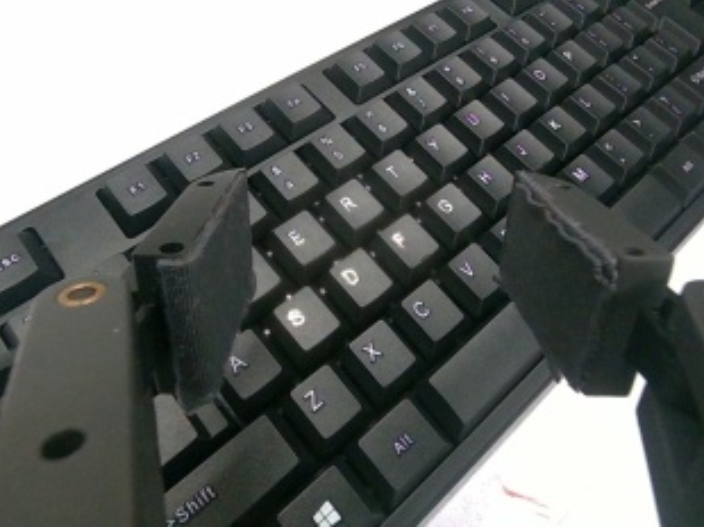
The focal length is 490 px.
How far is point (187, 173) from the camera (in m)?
0.142
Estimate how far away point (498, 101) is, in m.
0.171
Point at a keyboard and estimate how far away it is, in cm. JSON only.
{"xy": [623, 89], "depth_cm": 18.1}
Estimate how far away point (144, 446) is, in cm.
5.3
